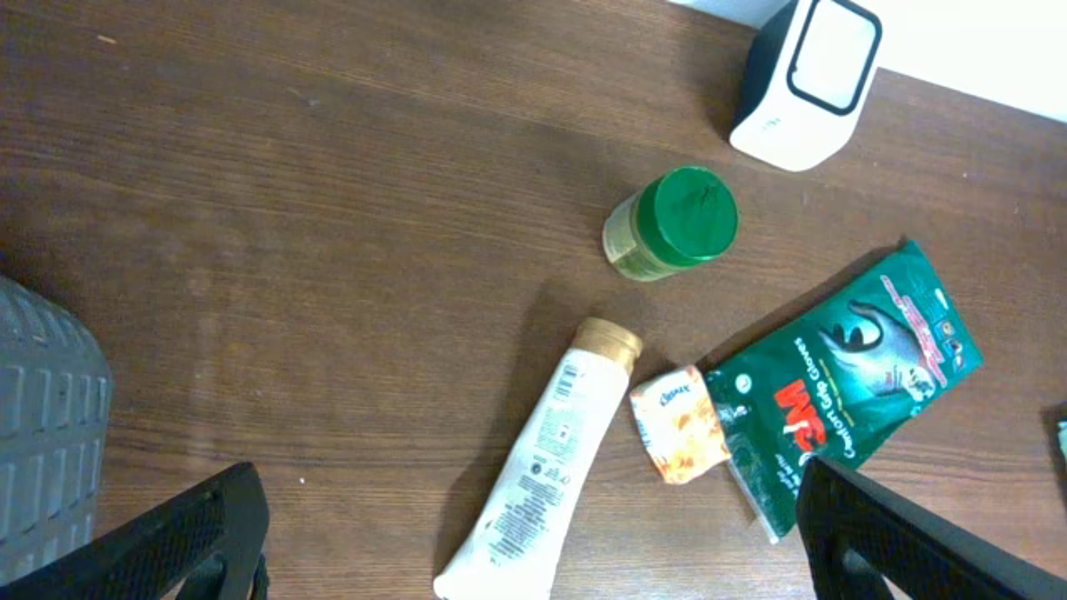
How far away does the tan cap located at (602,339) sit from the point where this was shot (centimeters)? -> Looks like 37.2 cm.
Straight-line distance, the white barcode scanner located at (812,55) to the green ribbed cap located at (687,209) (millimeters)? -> Roughly 196 mm.
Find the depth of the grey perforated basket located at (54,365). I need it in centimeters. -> Approximately 22.2 cm.
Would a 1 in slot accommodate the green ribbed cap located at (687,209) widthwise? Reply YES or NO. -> NO
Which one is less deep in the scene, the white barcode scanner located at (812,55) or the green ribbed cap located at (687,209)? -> The nearer one is the green ribbed cap.
